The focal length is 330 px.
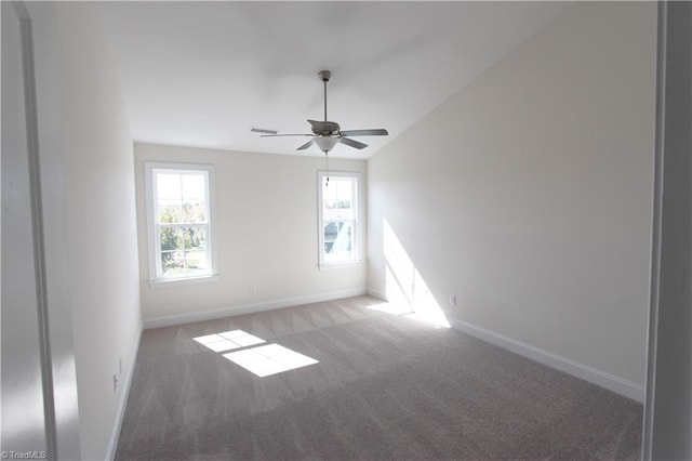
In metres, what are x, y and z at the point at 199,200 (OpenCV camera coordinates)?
(-2.13, -0.43, 4.76)

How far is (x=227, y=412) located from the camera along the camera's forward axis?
8.42 feet

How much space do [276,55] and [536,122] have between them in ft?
8.57

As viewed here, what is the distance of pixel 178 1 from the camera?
7.52 ft

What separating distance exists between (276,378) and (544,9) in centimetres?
416

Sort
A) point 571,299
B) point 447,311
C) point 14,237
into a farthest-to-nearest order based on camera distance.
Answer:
point 447,311 → point 571,299 → point 14,237

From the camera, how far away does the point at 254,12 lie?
2.50 metres

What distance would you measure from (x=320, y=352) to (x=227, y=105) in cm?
294

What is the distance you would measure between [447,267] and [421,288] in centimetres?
63

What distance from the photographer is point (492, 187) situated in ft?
12.2

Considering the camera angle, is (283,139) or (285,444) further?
(283,139)

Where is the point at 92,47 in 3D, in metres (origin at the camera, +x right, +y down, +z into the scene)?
(-1.55, -1.12, 2.00)

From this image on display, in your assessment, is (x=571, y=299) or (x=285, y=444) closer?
(x=285, y=444)

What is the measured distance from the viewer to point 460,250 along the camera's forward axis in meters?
4.14

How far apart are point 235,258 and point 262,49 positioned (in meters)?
3.06

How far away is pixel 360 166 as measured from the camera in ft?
19.7

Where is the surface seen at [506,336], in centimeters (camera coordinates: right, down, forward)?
(179, 118, 365)

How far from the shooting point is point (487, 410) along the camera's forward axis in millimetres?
2543

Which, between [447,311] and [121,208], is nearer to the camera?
[121,208]

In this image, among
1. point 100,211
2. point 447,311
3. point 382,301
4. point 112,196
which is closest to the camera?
point 100,211

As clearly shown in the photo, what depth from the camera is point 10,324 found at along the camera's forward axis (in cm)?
48

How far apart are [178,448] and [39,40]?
246 cm

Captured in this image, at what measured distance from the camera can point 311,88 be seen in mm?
3562
